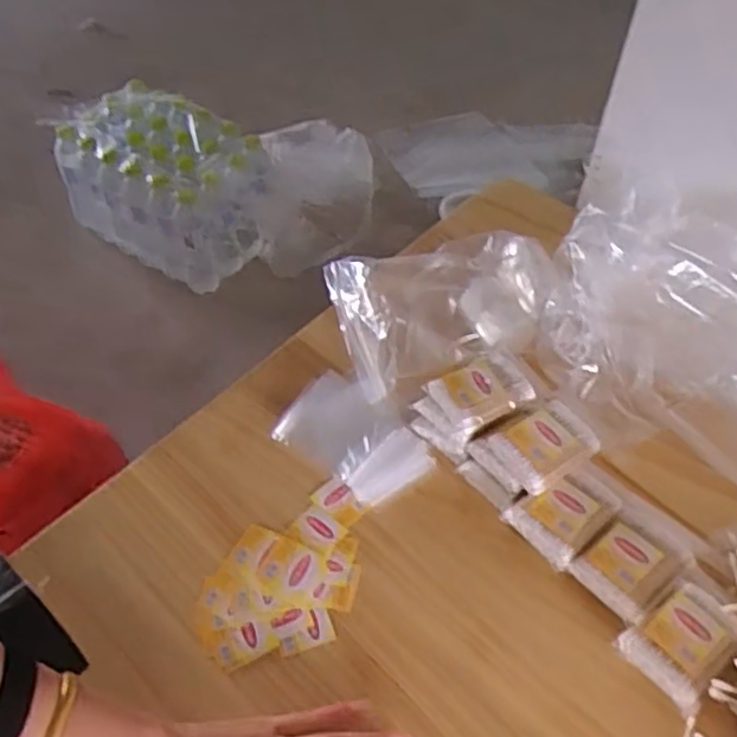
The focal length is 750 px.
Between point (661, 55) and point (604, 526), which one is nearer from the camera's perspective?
point (604, 526)

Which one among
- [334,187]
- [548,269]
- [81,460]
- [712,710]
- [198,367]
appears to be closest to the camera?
[712,710]

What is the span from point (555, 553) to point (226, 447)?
0.961 ft

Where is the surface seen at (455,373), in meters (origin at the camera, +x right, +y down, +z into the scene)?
(0.075, 0.005, 0.642)

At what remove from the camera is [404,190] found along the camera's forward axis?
1638mm

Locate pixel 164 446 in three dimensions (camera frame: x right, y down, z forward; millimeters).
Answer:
(-183, 69, 666)

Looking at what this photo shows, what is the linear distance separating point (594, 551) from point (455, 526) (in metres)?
0.112

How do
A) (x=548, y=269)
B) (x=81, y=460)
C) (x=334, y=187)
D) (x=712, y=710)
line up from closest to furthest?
(x=712, y=710)
(x=548, y=269)
(x=81, y=460)
(x=334, y=187)

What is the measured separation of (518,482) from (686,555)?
0.134m

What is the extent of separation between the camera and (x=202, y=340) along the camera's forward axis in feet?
4.591

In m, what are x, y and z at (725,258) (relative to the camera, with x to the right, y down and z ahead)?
(0.332, -0.102, 0.693)

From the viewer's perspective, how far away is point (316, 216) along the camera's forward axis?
1.575 m

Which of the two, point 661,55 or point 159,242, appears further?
point 159,242

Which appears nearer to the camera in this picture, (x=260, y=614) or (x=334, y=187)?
(x=260, y=614)

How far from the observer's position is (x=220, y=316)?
141.2cm

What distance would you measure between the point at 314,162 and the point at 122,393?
56.5 cm

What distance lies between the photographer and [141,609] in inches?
22.67

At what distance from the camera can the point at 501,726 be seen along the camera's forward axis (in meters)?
0.520

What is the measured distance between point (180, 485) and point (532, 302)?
0.358 metres

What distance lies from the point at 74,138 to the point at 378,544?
112.4cm

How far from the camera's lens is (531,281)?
71.3 centimetres

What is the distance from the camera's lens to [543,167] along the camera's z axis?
164.8 centimetres

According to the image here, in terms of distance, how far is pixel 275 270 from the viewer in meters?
1.512
